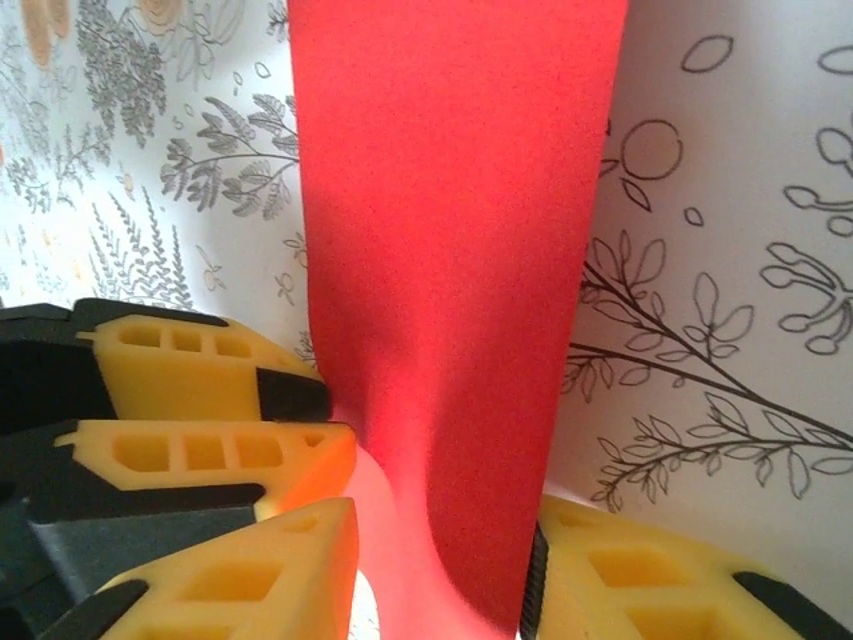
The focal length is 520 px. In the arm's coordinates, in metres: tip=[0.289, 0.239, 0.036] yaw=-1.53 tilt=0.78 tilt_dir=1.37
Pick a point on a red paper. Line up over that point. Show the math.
Red paper: pixel (455, 114)
Spot straight below the gripper: (471, 494)
Error right in the image ≈ -0.011 m
Error up in the image ≈ 0.070 m
Image right, in the arm's axes = (cos(yaw), sin(yaw)) = (cos(-1.53), sin(-1.53)) = (0.041, -0.999)
Image up, in the arm's axes = (-sin(yaw), cos(yaw)) = (0.999, 0.041)
Move = error right × image right + error up × image up = -0.011 × (0.041, -0.999) + 0.070 × (0.999, 0.041) = (0.069, 0.014) m
New position = tip + move = (0.289, 0.239) + (0.069, 0.014) = (0.358, 0.253) m
Distance to move = √(0.069² + 0.014²) = 0.070 m
Lined up before the move (within 0.02 m)? 0.070 ≥ 0.02, so no
